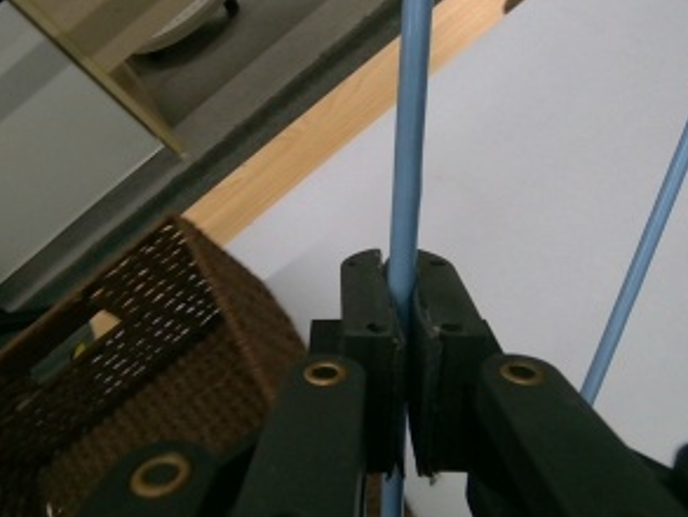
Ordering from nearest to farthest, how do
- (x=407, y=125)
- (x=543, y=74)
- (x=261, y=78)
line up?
(x=407, y=125) < (x=543, y=74) < (x=261, y=78)

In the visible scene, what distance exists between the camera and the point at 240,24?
170.6cm

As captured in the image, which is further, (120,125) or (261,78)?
(261,78)

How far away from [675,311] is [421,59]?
11.98 inches

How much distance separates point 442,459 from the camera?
8.1 cm

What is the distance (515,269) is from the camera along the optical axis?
360 mm

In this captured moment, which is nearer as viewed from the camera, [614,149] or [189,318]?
[614,149]

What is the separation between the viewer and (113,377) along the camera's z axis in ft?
1.346

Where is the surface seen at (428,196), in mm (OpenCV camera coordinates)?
(68, -50, 414)

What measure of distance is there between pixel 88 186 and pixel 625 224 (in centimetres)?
138.2

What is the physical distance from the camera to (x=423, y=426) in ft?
0.266

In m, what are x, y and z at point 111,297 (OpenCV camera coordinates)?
(-0.166, 0.028, 0.360)

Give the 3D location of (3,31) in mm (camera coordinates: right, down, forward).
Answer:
(-732, -487, 1083)

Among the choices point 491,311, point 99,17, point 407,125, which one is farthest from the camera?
point 99,17

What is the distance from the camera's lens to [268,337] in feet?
1.030

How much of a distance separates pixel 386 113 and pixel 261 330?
253 mm

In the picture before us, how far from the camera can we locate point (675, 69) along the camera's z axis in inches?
15.02

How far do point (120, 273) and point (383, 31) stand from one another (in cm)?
130.7

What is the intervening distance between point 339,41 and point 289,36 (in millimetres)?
180

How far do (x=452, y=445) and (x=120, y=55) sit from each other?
1.422 meters

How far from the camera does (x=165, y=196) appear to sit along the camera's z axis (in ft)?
4.941

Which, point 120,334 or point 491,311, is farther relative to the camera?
point 120,334

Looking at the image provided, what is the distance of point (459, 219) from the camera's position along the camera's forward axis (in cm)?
39.4
